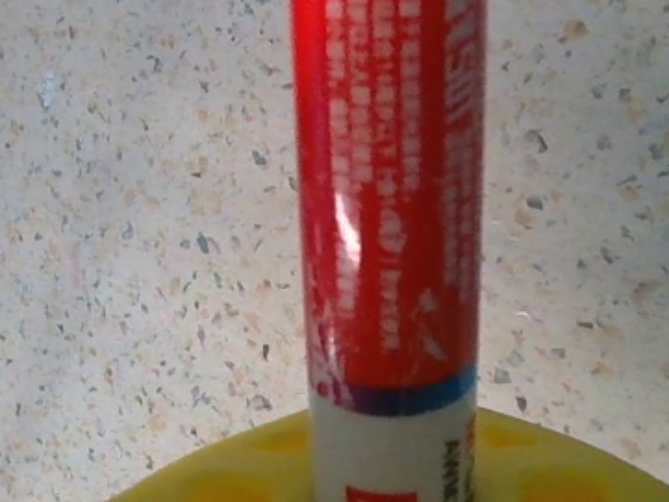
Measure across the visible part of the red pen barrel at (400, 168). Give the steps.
True span ≈ 1.4 cm
Opposite edges: (299, 168), (482, 168)
Span in pixels = 482 - 299 = 183 px
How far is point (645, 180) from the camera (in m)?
0.12
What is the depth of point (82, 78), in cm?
19.2
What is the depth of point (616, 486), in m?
0.07
